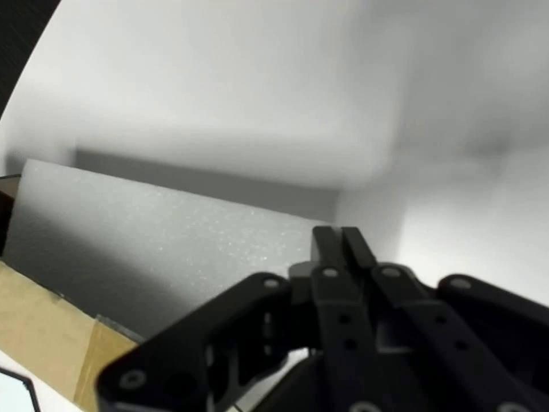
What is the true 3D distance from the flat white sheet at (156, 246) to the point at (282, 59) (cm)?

It comes to 13.1 centimeters.

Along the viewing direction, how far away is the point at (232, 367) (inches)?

I'd say 4.2 inches.

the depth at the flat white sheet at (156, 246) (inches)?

That's 10.0 inches.

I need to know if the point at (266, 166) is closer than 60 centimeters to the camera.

Yes.

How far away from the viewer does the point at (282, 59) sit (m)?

Somewhere near 0.218 meters.

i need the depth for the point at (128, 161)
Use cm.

I'd estimate 28.8 centimeters.

